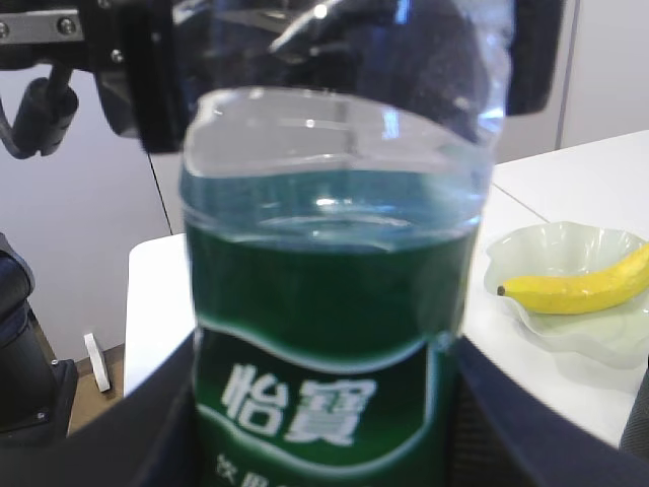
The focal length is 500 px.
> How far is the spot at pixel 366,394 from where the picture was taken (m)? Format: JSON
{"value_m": 0.07}
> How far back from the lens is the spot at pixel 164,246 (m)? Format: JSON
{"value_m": 0.80}
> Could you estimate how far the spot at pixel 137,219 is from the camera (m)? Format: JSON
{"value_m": 1.48}
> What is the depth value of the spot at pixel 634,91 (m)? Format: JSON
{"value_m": 1.32}
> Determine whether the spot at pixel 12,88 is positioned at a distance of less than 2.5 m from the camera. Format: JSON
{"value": true}
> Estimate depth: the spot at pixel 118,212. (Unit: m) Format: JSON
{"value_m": 1.46}
